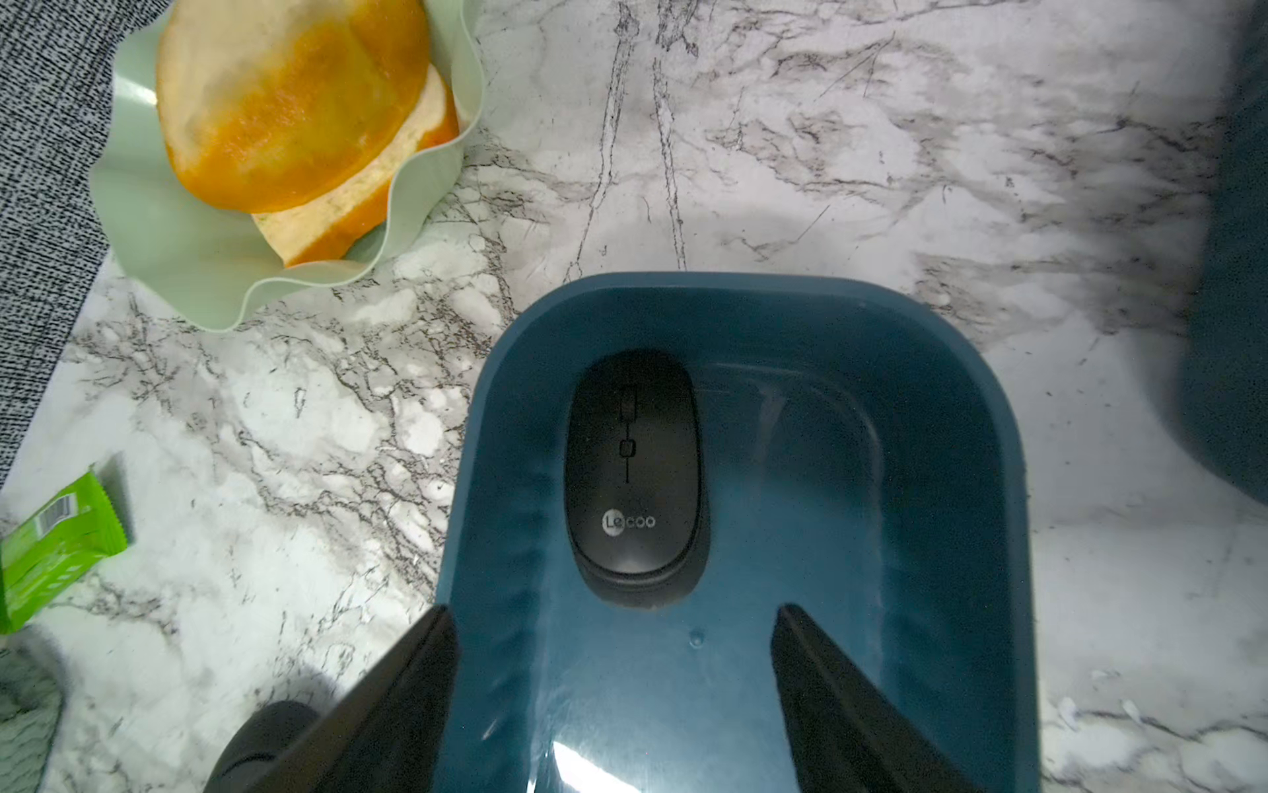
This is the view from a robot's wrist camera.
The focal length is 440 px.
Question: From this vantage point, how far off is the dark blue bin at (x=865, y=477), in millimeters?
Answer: 182 millimeters

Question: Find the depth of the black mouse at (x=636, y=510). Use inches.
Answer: 6.6 inches

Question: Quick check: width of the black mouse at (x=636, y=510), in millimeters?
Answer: 53 millimeters

